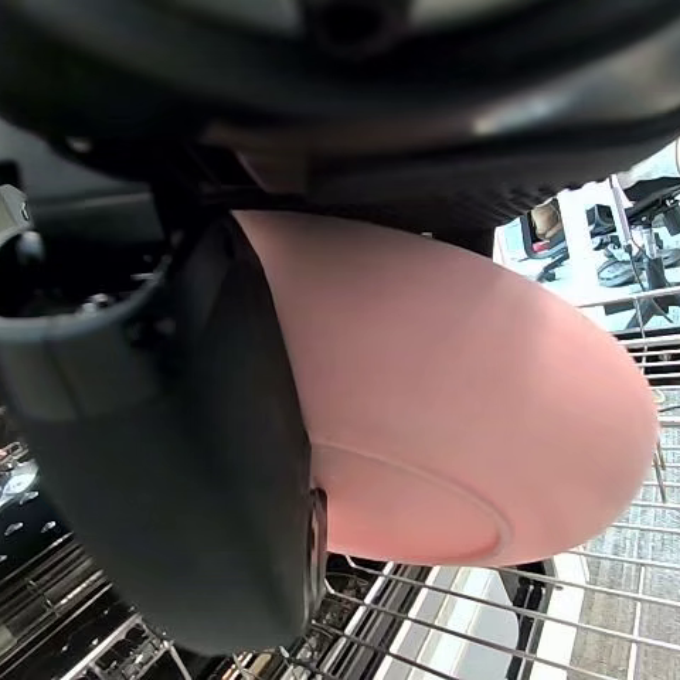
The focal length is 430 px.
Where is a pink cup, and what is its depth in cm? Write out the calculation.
Location: (471, 424)
Opposite edges: (304, 409), (600, 327)
Apparent size = sqrt((600 - 304)**2 + (409 - 327)**2) = 307 px
True size ~ 6.6 cm
Distance from the camera = focal length * true size / apparent size = 430 * 6.6 / 307 = 9.2 cm
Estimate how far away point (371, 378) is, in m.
0.084
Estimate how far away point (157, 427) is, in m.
0.049
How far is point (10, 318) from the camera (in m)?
0.046
